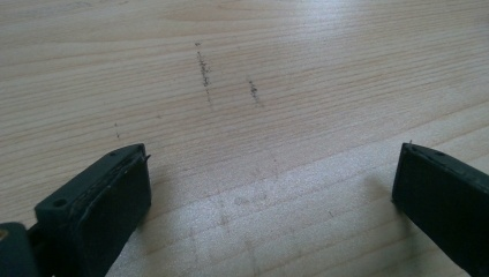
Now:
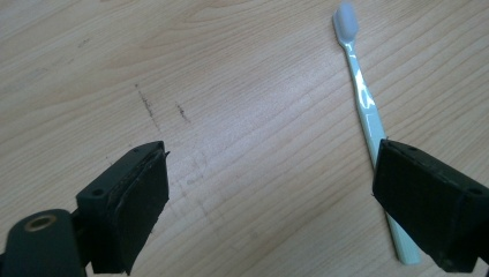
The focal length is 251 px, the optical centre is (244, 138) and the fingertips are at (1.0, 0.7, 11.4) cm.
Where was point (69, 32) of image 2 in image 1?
out of view
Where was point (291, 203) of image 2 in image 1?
out of view
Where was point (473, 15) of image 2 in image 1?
out of view
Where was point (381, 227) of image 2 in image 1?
out of view
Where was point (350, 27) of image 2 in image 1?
out of view
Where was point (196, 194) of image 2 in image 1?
[247, 227]
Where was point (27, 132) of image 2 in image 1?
[22, 64]
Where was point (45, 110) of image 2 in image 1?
[62, 45]
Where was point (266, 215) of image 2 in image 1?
out of view
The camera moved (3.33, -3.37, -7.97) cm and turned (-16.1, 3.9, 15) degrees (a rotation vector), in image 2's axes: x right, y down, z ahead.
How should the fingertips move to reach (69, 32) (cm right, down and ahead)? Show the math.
Same point in image 1: out of view, so can't triangulate
Depth ≈ 20.1 cm
Right of the camera ≈ -14.2 cm
Down from the camera ≈ -8.6 cm
Offset = (right, down, depth) − fingertips = (-14.2, -8.6, 20.1) − (1.0, 0.7, 11.4) = (-15.2, -9.3, 8.7) cm
Would closing now pinch that exact spot? no
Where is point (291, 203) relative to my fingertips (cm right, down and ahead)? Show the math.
Same point in image 1: out of view, so can't triangulate
Depth ≈ 17.2 cm
Right of the camera = (x − centre x) × depth ÷ focal length = (291 − 244) × 17.2 ÷ 251 = 3.2 cm
Down from the camera = (y − centre y) × depth ÷ focal length = (203 − 138) × 17.2 ÷ 251 = 4.5 cm
Offset = (right, down, depth) − fingertips = (3.2, 4.5, 17.2) − (1.0, 0.7, 11.4) = (2.2, 3.8, 5.8) cm
Would closing now pinch that exact spot? no
